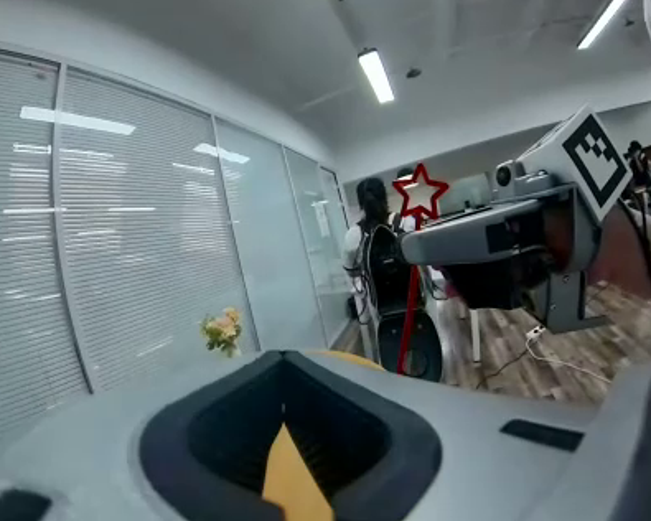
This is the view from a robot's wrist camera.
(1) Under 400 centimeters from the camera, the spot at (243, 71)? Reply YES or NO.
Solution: YES.
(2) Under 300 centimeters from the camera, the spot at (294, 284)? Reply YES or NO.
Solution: YES.
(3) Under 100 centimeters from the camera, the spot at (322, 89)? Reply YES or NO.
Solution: NO.
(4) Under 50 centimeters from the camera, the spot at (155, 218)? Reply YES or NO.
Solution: NO.
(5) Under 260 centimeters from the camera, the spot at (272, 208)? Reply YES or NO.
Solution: YES.
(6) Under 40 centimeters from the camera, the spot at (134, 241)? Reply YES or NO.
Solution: NO.
